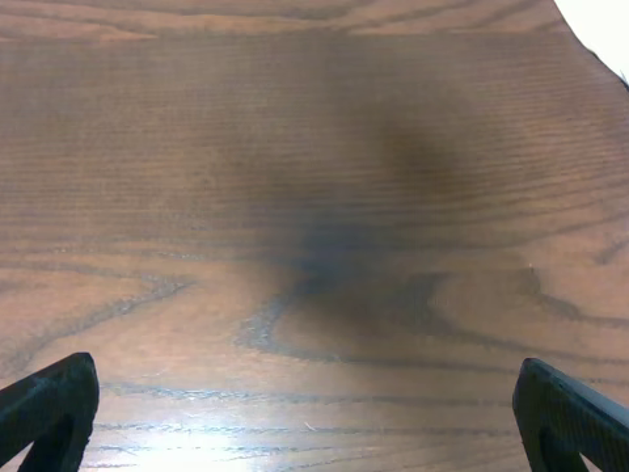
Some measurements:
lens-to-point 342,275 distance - 0.262 m.
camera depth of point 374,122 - 0.292 m.
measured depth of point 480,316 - 0.260 m.
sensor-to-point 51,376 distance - 0.081 m.
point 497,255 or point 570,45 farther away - Point 570,45.
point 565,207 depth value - 0.282 m.
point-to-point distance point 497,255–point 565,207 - 0.059 m.
